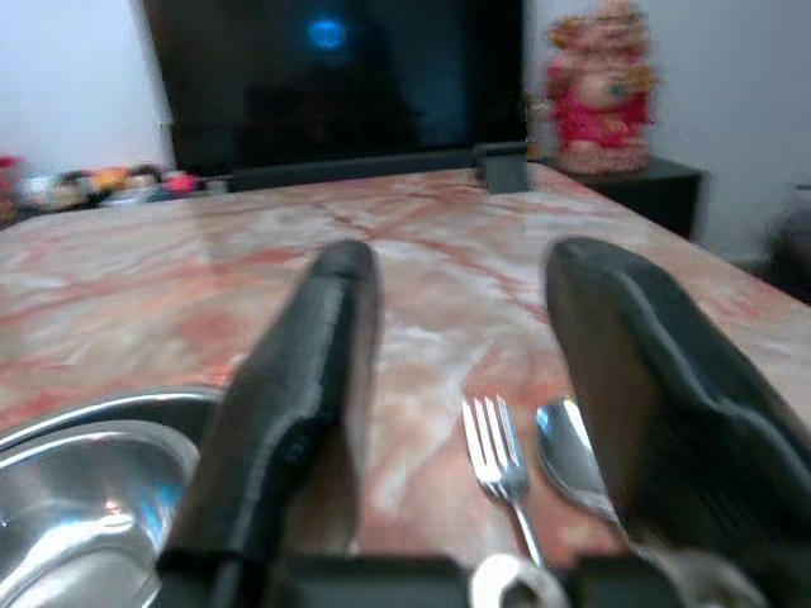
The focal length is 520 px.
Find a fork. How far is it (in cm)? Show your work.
Position in the image: (499, 451)
Endpoints: (483, 489), (528, 476)
Span in the image = sqrt((528 - 483)**2 + (489 - 476)**2) = 47 px
Actual span ~ 2.1 cm
Distance from the camera = focal length * actual span / span in the image = 520 * 2.1 / 47 = 23.2 cm
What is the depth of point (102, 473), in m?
0.19
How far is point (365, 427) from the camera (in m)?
0.07
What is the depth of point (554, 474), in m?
0.21
